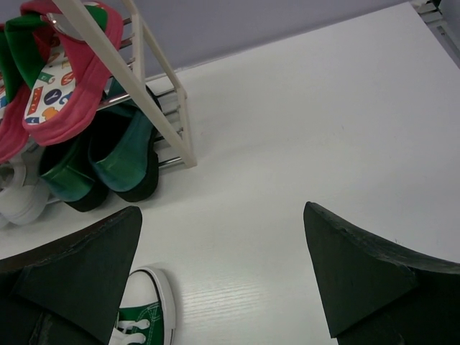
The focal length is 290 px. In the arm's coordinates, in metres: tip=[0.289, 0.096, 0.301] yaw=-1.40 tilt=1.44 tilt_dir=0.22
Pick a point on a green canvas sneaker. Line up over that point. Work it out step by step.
Green canvas sneaker: at (146, 321)
Spot straight below the gripper: (289, 294)
Gap right in the image ≈ -0.179 m
Gap up in the image ≈ -0.032 m
Image right, in the arm's axes = (cos(yaw), sin(yaw)) = (cos(-1.40), sin(-1.40)) = (0.170, -0.985)
Image up, in the arm's axes = (-sin(yaw), cos(yaw)) = (0.985, 0.170)
Move = gap right * image right + gap up * image up = -0.179 * (0.170, -0.985) + (-0.032) * (0.985, 0.170) = (-0.062, 0.171) m
New position = tip + move = (0.289, 0.096) + (-0.062, 0.171) = (0.227, 0.267) m
Length of the move = sqrt((-0.062)^2 + 0.171^2) = 0.182 m
Lined up before the move (within 0.02 m)? 0.182 >= 0.02, so no
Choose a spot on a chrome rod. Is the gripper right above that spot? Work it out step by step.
Chrome rod: at (167, 163)
Spot straight below the gripper: (289, 294)
Gap right in the image ≈ -0.185 m
Gap up in the image ≈ 0.220 m
Image right, in the arm's axes = (cos(yaw), sin(yaw)) = (cos(-1.40), sin(-1.40)) = (0.170, -0.985)
Image up, in the arm's axes = (-sin(yaw), cos(yaw)) = (0.985, 0.170)
Move = gap right * image right + gap up * image up = -0.185 * (0.170, -0.985) + 0.220 * (0.985, 0.170) = (0.185, 0.220) m
New position = tip + move = (0.289, 0.096) + (0.185, 0.220) = (0.474, 0.316) m
Length of the move = sqrt(0.185^2 + 0.220^2) = 0.287 m
Lined up (within 0.02 m)? 0.287 >= 0.02, so no
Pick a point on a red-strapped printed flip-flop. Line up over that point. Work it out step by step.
Red-strapped printed flip-flop: at (66, 77)
Spot straight below the gripper: (289, 294)
Gap right in the image ≈ -0.212 m
Gap up in the image ≈ 0.217 m
Image right, in the arm's axes = (cos(yaw), sin(yaw)) = (cos(-1.40), sin(-1.40)) = (0.170, -0.985)
Image up, in the arm's axes = (-sin(yaw), cos(yaw)) = (0.985, 0.170)
Move = gap right * image right + gap up * image up = -0.212 * (0.170, -0.985) + 0.217 * (0.985, 0.170) = (0.178, 0.246) m
New position = tip + move = (0.289, 0.096) + (0.178, 0.246) = (0.467, 0.342) m
Length of the move = sqrt(0.178^2 + 0.246^2) = 0.304 m
Lined up before the move (within 0.02 m)? 0.304 >= 0.02, so no
